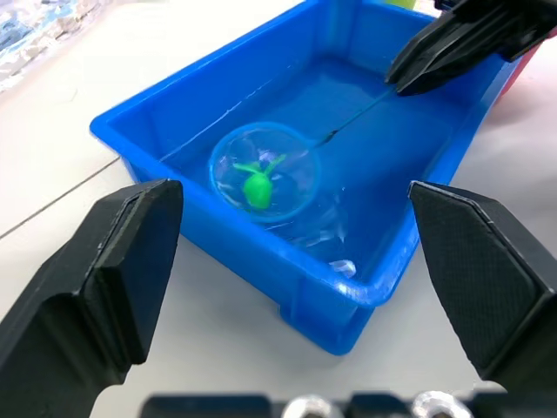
Q1. The spot at 463,19 or the spot at 50,286: which one is nearer the camera?
A1. spot at 50,286

Q2. The spot at 196,84 and the spot at 123,279: distance? Answer in centimetres. Digits only.
A2. 21

Q3. If I drew a straight line from the spot at 463,19 to the spot at 50,286, how long would it be? Answer in centimetres. Digits only.
A3. 23

Q4. Which of the spot at 437,283 and the spot at 123,279 is at the greater distance from the camera?
A4. spot at 437,283

Q5. Quick one: the spot at 446,23 nearer the lens than the spot at 480,310? Write 1 for yes and 0 for no.
A5. 0

Q6. Depth reading at the spot at 196,84? Answer in centimetres. Digits only.
A6. 24

